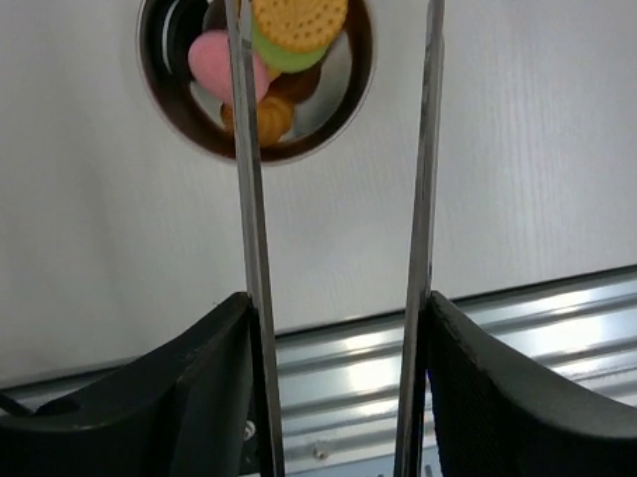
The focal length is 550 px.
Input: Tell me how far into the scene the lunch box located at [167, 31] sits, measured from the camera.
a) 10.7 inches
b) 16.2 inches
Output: a)
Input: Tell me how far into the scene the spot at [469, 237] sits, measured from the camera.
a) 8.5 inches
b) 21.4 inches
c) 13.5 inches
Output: c)
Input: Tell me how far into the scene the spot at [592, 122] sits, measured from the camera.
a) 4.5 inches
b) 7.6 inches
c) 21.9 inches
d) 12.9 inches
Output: d)
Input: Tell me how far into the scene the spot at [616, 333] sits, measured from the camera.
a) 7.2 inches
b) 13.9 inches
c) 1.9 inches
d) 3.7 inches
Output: b)
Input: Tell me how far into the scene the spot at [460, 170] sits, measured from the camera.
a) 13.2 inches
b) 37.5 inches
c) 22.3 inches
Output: a)
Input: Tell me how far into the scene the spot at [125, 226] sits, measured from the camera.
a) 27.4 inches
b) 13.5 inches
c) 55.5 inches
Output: b)
